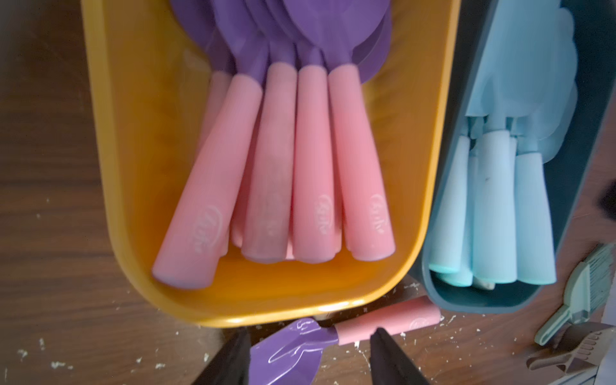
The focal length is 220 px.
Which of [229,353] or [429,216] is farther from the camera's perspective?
[429,216]

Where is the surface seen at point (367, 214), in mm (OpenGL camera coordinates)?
(34, -9, -122)

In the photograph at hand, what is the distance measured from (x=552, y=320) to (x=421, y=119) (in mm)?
467

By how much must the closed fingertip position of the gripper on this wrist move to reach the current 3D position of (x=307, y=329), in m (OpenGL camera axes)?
(0.000, -0.062, -0.102)

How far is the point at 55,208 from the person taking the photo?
0.130 meters

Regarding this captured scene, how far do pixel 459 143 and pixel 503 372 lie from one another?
39.8cm

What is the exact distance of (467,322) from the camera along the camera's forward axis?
289 mm

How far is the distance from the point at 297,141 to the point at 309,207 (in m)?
0.036

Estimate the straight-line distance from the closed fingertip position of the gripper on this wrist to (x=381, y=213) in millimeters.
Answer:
66

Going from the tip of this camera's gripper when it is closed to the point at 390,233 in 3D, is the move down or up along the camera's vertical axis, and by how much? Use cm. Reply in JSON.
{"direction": "up", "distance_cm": 3.2}

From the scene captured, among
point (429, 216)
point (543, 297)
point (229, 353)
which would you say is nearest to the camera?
point (229, 353)

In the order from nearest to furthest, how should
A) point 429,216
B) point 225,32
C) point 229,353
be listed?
1. point 229,353
2. point 225,32
3. point 429,216

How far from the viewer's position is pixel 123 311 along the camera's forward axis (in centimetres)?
15.1

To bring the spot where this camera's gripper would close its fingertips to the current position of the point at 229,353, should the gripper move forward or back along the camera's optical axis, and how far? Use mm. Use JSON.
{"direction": "back", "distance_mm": 20}

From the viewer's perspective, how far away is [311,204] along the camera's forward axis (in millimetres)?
121

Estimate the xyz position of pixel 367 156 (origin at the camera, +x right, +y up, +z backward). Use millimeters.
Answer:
(35, 23, -124)

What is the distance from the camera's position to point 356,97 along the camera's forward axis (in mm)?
124

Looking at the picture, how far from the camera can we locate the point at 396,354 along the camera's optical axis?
0.073m

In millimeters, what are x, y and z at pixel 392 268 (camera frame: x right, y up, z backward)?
(55, -43, -141)

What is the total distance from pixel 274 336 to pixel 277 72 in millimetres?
192

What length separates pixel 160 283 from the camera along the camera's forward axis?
0.099 metres

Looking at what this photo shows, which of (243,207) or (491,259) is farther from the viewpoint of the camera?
(491,259)

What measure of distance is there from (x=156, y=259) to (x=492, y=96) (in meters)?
0.248

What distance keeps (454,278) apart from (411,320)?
0.205 ft

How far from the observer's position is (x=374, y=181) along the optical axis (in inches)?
4.85

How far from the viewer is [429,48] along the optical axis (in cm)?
13.0

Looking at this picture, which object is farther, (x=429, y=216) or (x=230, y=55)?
(x=429, y=216)
